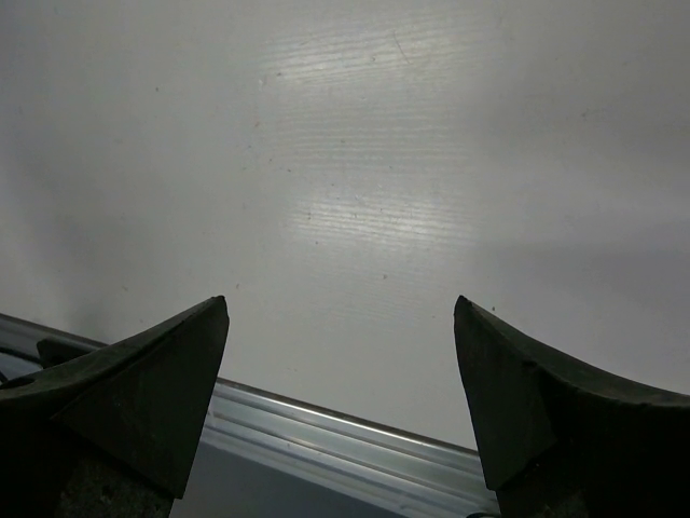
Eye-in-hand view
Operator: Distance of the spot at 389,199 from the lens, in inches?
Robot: 11.5 in
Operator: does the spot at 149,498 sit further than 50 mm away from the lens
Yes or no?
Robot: yes
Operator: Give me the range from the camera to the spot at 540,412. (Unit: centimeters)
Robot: 7.9 cm
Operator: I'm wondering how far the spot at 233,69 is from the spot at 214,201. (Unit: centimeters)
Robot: 10.8 cm
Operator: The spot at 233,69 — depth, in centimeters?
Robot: 31.3 cm
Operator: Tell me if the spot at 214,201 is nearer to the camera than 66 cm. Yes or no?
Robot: yes
